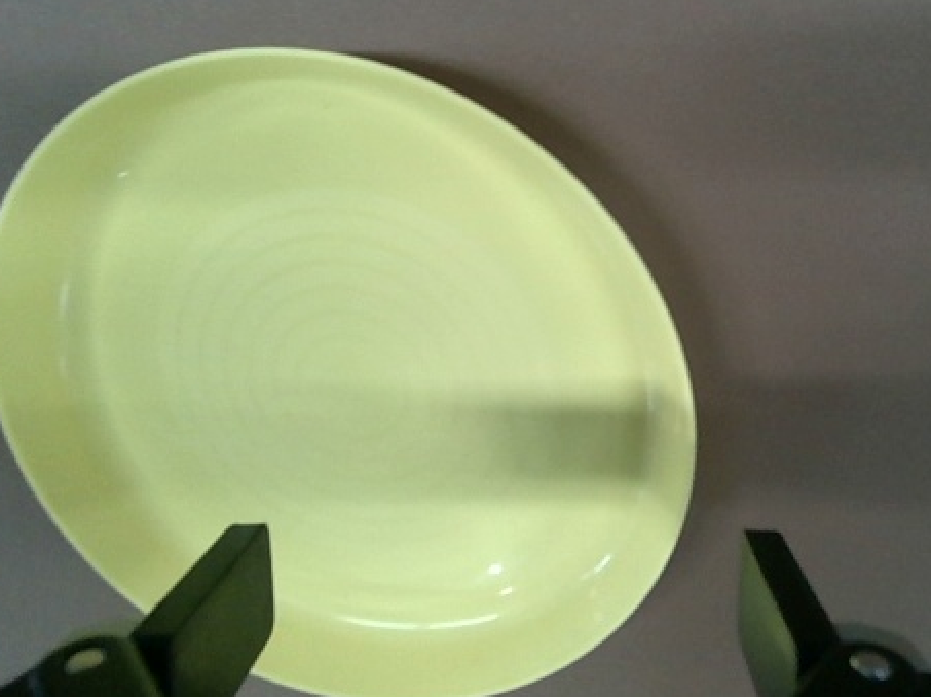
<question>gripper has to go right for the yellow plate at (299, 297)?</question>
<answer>No</answer>
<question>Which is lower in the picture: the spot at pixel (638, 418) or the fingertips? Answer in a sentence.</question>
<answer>The fingertips are lower in the picture.</answer>
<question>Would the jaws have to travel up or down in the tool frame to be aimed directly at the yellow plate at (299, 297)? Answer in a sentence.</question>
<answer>Move up.</answer>
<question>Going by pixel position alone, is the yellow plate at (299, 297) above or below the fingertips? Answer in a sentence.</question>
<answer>The yellow plate at (299, 297) appears above the fingertips in the image.</answer>
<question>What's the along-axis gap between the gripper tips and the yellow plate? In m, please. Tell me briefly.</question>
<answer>0.046 meters ahead.</answer>
